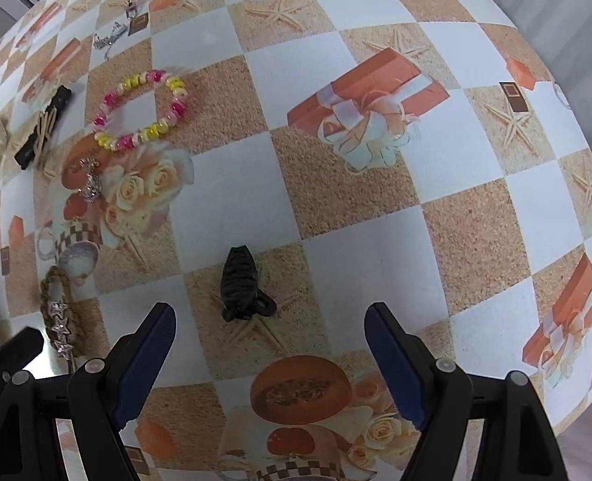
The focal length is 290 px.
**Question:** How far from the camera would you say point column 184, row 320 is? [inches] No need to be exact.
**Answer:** Its depth is about 6 inches.

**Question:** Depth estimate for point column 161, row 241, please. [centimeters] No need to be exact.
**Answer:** Looks like 15 centimeters.

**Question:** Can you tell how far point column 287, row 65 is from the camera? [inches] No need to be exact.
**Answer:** 6 inches from the camera.

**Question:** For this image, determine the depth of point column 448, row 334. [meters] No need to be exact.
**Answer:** 0.14 meters from the camera.

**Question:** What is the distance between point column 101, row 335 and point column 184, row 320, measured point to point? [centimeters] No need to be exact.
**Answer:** 6 centimeters or so.

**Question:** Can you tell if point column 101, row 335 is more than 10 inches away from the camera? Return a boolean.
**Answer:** False

